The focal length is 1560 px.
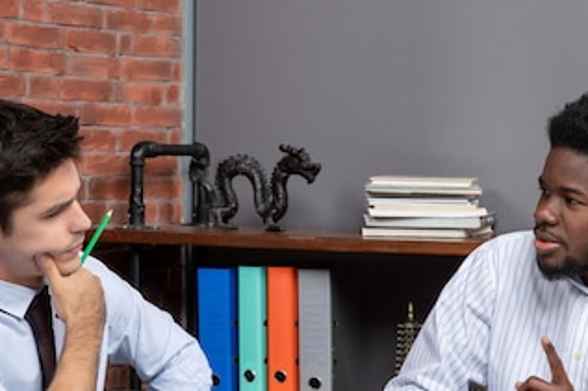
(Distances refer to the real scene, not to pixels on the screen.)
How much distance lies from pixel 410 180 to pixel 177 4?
0.99 metres

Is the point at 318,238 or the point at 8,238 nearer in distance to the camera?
the point at 8,238

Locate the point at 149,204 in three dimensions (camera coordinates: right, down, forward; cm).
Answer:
(-40, 3, 431)

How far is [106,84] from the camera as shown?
4.16 meters

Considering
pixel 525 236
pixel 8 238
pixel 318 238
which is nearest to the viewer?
pixel 8 238

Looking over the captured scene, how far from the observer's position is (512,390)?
2978mm

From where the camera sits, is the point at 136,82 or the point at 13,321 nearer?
the point at 13,321

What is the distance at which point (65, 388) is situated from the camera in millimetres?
2436

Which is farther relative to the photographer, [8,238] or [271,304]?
[271,304]

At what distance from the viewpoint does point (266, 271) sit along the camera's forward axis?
12.9 feet

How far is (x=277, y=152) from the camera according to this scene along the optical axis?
4.31 m

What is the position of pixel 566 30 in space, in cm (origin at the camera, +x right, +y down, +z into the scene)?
(69, -42, 401)

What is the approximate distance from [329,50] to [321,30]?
0.20ft

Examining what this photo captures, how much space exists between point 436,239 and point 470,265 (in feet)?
1.91

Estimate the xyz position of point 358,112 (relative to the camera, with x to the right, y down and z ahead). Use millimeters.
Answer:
(175, -225, 4224)

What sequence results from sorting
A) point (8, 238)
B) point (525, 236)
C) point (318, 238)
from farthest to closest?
1. point (318, 238)
2. point (525, 236)
3. point (8, 238)

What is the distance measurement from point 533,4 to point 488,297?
1207 millimetres

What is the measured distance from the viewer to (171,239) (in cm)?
394

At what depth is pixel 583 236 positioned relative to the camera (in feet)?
9.57

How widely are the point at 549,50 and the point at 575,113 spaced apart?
1076 millimetres

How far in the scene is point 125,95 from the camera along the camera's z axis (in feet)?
13.9

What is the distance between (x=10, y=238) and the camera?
2562 mm

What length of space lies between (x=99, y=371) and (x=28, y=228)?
278mm
